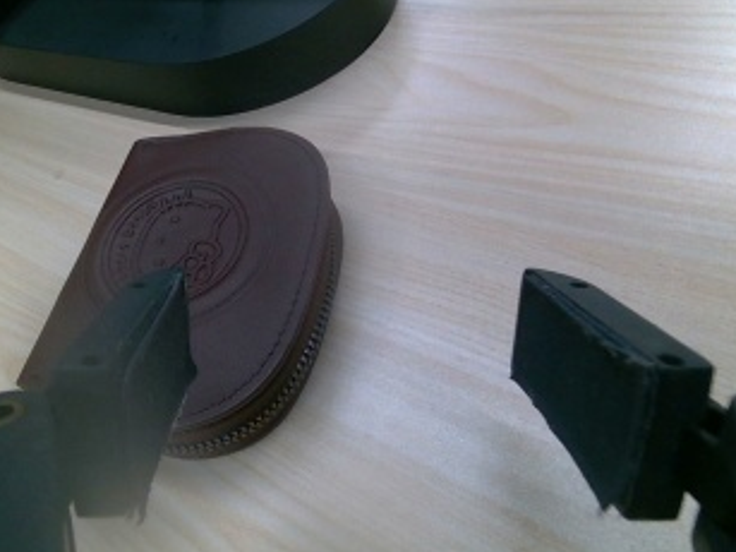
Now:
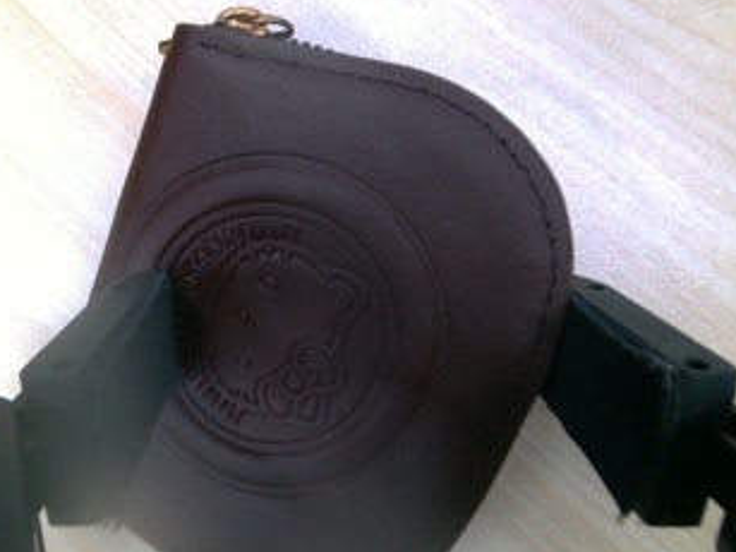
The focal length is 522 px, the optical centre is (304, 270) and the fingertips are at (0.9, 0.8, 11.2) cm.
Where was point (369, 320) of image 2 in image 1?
[231, 218]
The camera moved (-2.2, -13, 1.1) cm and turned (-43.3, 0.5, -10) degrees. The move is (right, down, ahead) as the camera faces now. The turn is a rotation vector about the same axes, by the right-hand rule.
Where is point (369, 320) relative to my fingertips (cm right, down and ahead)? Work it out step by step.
In image 1: (231, 218)
Lens distortion: small
Corrected for the turn = (231, 218) rotated by (43.3, -0.5, 10) degrees = (250, -352)
Parallax in y = -352 - 320 = -672 px
Pixels from centre = -352 - 270 = -622 px
Depth = (focal length * move down - pixels from centre * move ahead) / parallax = (522 * (-13) - (-622) * 1.1) / (-672) = (-6786 - (-684.2)) / (-672) = -6101.8 / (-672) = 9.1 cm
Right of the camera = (x - centre x) * depth / focal length = (369 - 304) * 9.1 / 522 = 1.1 cm
Down from the camera = (y - centre y) * depth / focal length = (320 - 270) * 9.1 / 522 = 0.9 cm
From the fingertips = (right, down, depth) - fingertips = (1.1, 0.9, 9.1) - (0.9, 0.8, 11.2) = (0.2, 0.1, -2.1) cm
Between the fingers? yes
